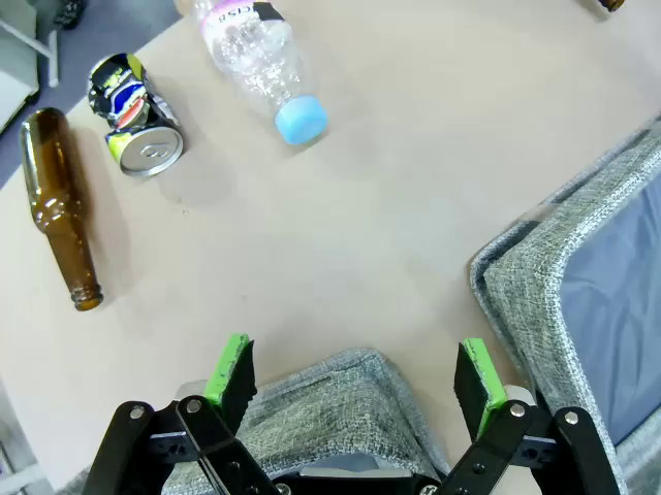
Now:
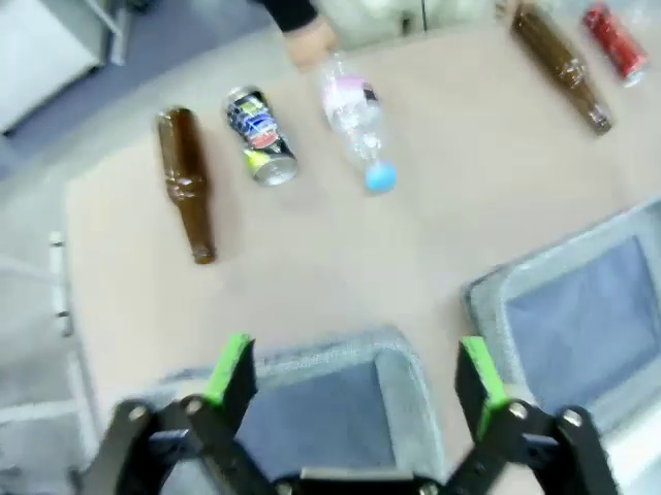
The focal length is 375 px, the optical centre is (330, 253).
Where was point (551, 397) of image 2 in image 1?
[622, 402]
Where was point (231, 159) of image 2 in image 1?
[106, 154]
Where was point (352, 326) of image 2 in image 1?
[307, 361]
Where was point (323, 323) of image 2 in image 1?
[264, 363]
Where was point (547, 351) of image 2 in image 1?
[612, 337]
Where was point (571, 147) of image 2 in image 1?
[580, 30]
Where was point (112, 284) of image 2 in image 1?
[22, 346]
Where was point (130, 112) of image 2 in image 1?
hidden
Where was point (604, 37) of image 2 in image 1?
out of view
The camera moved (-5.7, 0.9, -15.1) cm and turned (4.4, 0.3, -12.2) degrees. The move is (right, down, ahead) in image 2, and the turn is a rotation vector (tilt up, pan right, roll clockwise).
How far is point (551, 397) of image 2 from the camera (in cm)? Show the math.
In image 1: (622, 402)
Lens distortion: too large to triangulate
Depth ≈ 34.2 cm
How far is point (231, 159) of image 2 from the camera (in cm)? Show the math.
In image 1: (106, 154)
Lens distortion: too large to triangulate
Depth ≈ 44.4 cm
